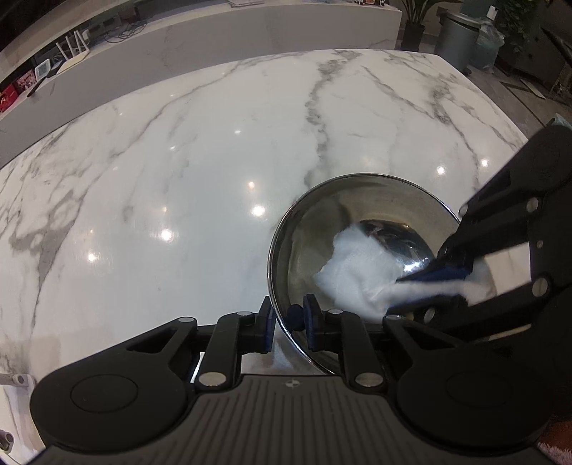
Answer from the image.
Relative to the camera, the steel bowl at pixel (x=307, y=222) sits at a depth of 0.169 m.
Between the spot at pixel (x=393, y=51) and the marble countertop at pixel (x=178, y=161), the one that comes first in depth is the marble countertop at pixel (x=178, y=161).
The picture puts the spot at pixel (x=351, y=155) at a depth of 0.279 m.
